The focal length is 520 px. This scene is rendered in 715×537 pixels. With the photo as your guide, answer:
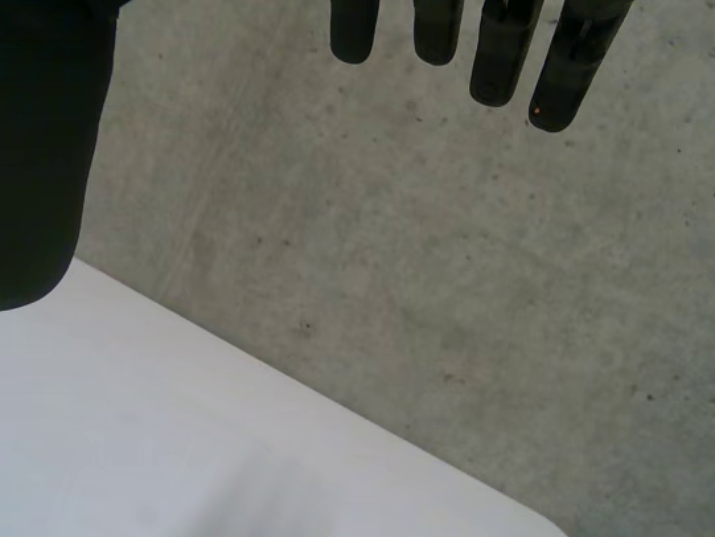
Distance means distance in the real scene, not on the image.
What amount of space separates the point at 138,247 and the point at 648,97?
0.696 m

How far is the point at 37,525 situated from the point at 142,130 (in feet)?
1.717

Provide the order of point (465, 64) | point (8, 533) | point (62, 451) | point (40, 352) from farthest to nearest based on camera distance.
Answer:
point (465, 64) > point (40, 352) > point (62, 451) > point (8, 533)

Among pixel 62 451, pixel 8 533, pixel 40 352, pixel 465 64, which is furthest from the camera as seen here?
pixel 465 64

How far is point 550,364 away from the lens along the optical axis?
0.690m

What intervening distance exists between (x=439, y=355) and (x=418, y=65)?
37.7 cm

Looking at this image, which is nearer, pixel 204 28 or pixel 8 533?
pixel 8 533

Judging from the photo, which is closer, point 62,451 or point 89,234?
point 62,451

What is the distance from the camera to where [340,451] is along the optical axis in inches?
24.31

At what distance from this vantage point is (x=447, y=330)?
70.1 centimetres

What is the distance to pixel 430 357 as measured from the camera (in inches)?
27.94

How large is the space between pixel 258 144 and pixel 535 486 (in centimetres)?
59.2

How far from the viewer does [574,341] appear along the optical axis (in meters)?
0.682

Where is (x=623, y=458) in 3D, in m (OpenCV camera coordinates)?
(0.344, 0.246, 0.698)

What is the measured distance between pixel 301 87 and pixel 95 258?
391 millimetres

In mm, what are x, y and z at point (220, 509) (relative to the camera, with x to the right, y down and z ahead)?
(-116, 202, 439)

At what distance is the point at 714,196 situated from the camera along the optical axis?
2.077 feet

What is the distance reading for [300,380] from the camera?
737 mm

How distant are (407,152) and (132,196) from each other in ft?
1.289

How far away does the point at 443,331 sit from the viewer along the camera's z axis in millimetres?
702

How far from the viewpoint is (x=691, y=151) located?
62.8 cm

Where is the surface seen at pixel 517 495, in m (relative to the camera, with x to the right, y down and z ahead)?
(0.216, 0.306, 0.725)
